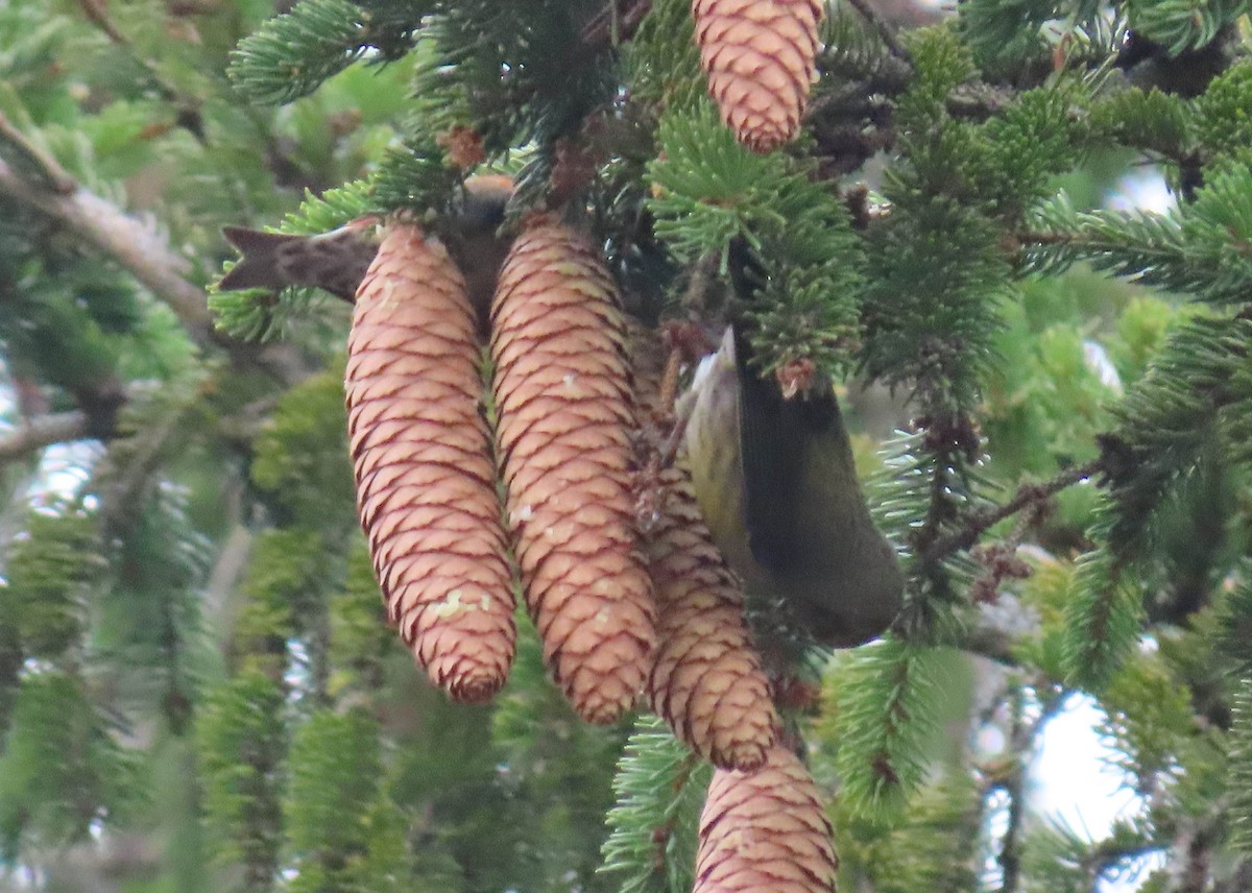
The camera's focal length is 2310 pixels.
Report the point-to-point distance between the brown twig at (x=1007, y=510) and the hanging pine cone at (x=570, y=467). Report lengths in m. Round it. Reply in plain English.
It's about 0.14 m.
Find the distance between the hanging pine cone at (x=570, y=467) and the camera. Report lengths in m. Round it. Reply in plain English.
Roughly 0.54 m from the viewpoint.
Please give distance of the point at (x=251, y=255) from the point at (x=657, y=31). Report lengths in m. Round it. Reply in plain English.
Best guess: 0.14 m.
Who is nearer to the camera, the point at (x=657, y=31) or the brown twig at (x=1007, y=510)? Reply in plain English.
Should be the point at (x=657, y=31).
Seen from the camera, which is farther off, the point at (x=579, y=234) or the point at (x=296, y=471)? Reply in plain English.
The point at (x=296, y=471), it's more distant.
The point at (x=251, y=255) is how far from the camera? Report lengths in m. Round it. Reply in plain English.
Roughly 0.60 m.
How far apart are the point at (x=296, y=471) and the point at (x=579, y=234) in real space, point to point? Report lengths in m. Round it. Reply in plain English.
About 0.28 m apart.
